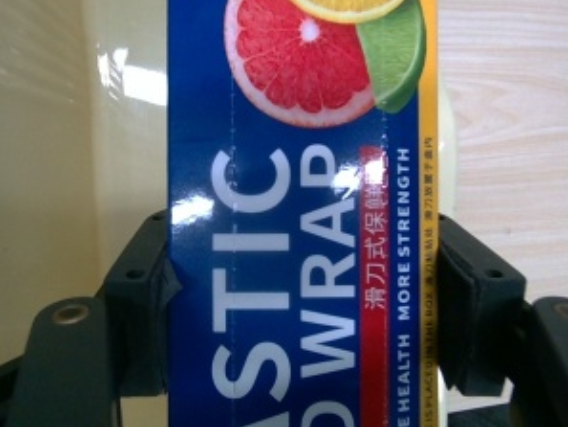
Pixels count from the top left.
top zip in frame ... Nope.
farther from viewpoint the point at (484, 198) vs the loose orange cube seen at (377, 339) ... Not in this picture.
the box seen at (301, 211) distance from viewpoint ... 8 cm.
